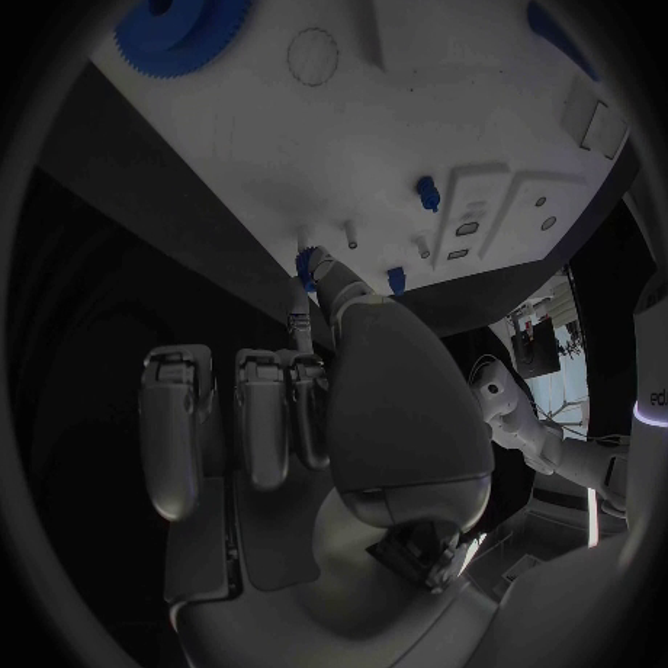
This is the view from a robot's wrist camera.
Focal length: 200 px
If I'm looking through this camera, how far away is the surface at column 430, row 285?
A) 40 cm
B) 27 cm
C) 59 cm
D) 18 cm
-> B) 27 cm
Which is nearer in depth, the surface at column 360, row 172 or the surface at column 458, row 295?
A) the surface at column 360, row 172
B) the surface at column 458, row 295
-> A) the surface at column 360, row 172
How far does the camera sit from the surface at column 254, row 140?
A) 12 cm
B) 8 cm
-> B) 8 cm
Would the surface at column 455, row 156 be more than 4 cm from the camera in this shot?
A) No
B) Yes
-> B) Yes
